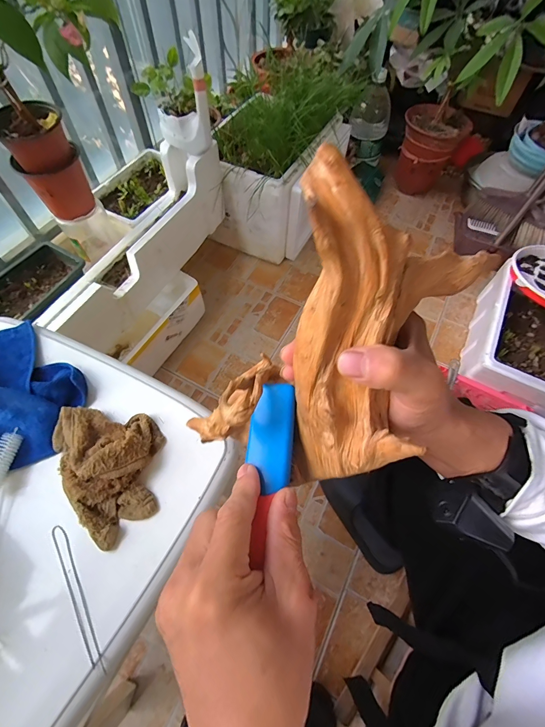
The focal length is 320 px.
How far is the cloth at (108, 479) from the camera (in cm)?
35.5
